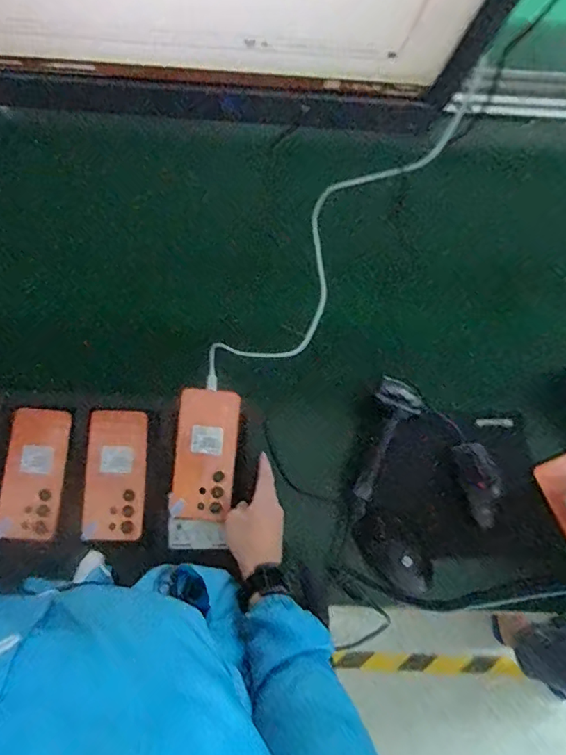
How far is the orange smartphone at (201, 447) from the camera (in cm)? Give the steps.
Edges: (211, 390), (198, 520)
Real size across the line of sight ≈ 17.2 cm
Apparent size = √((211 − 198)² + (520 − 390)²) = 131 px
Focal length ≈ 510 px
Distance = focal length × real size ÷ apparent size = 510 × 17.2 ÷ 131 = 67.0 cm
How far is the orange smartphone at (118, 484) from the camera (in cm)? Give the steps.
Edges: (120, 410), (110, 542)
Real size across the line of sight ≈ 17.5 cm
Apparent size = √((120 − 110)² + (542 − 410)²) = 132 px
Distance = focal length × real size ÷ apparent size = 510 × 17.5 ÷ 132 = 67.6 cm
